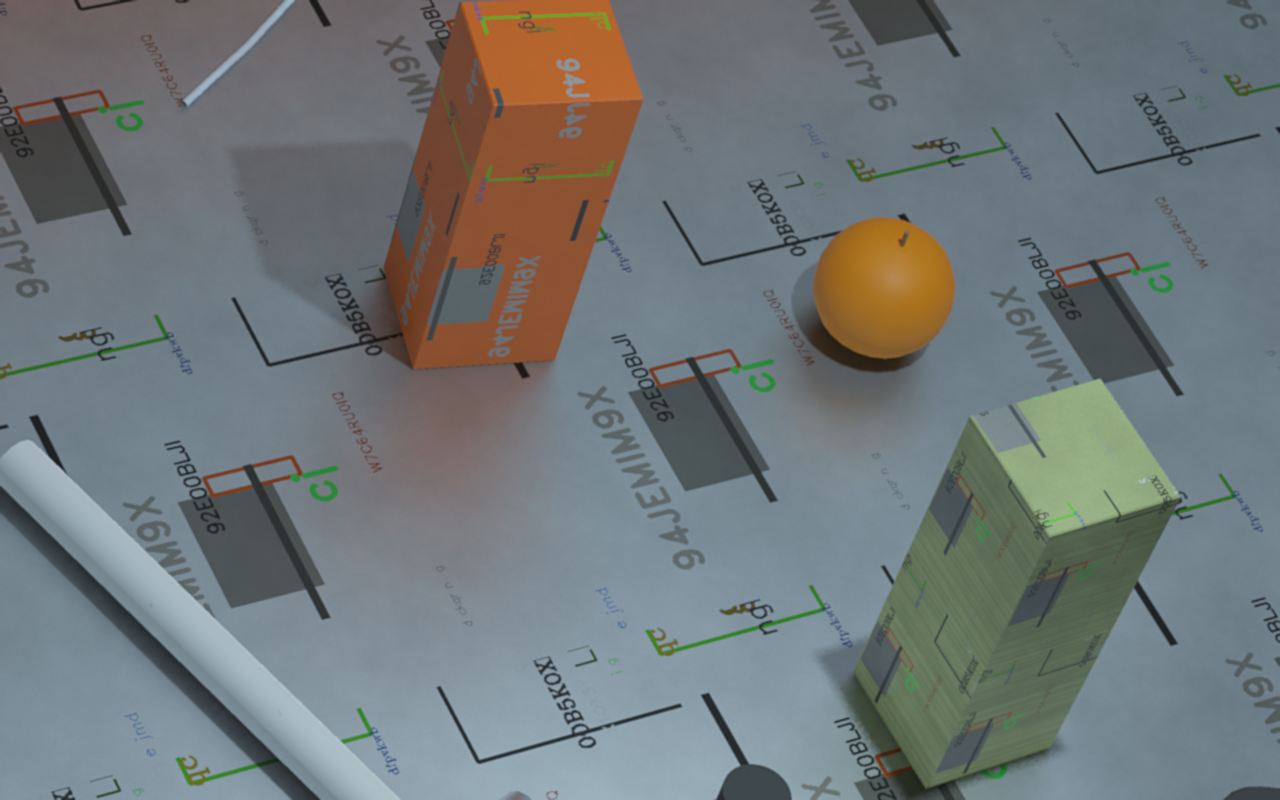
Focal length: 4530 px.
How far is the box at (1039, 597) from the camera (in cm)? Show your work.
True size ~ 10.1 cm
Opposite edges: (916, 533), (1108, 633)
Size in the image = sqrt((1108 - 916)**2 + (633 - 533)**2) = 216 px
Depth = focal length * true size / size in the image = 4530 * 10.1 / 216 = 211.8 cm
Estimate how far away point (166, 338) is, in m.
2.20
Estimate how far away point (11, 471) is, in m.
2.10
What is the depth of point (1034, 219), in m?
2.39
